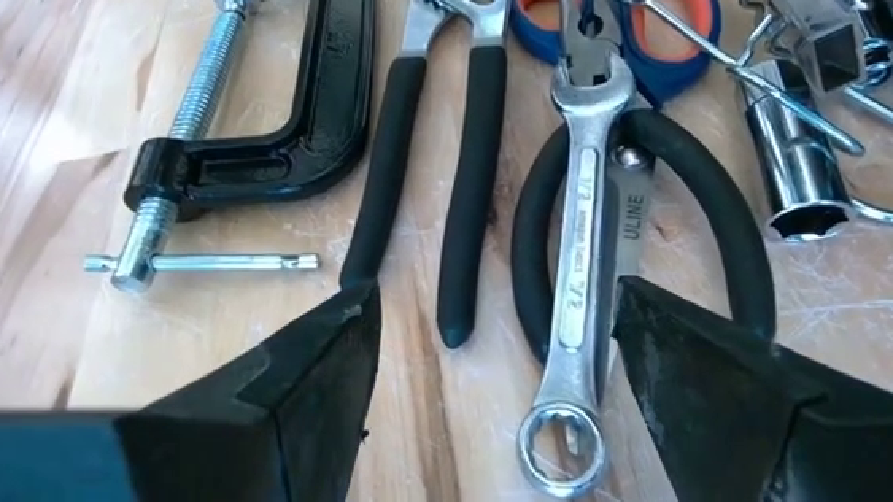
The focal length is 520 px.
**Question:** If a card slides sideways across the lens and the silver wrench at (572, 296) is still visible after the black C-clamp at (337, 70) is hidden, which side did the card come from, left or right?
**Answer:** Left.

**Question:** Suppose the robot spins its wrist half a turn around the camera's viewing axis. Would the black C-clamp at (337, 70) then appear right or left of the silver wrench at (572, 296)?
**Answer:** Right.

**Question:** Reading the image from its top edge downward, does the black C-clamp at (337, 70) come after the silver wrench at (572, 296)?
**Answer:** No.

**Question:** For the black C-clamp at (337, 70) and the silver wrench at (572, 296) to be equally far from the camera by moving only the silver wrench at (572, 296), should the silver wrench at (572, 296) go away from the camera or toward the camera?
**Answer:** Away from the camera.

**Question:** Assuming the black C-clamp at (337, 70) and the silver wrench at (572, 296) were identical in real size, which would cover more pixels, the black C-clamp at (337, 70) or the silver wrench at (572, 296)?
**Answer:** The silver wrench.

